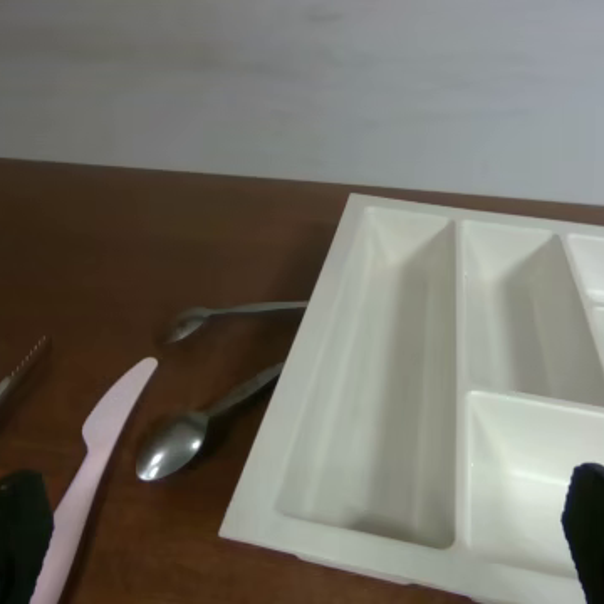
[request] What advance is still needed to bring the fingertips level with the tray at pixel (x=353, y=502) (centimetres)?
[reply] 13.5cm.
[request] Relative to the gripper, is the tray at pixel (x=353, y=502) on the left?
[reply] No.
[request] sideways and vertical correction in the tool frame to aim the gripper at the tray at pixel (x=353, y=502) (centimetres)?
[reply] 2.1cm right, 14.2cm down.
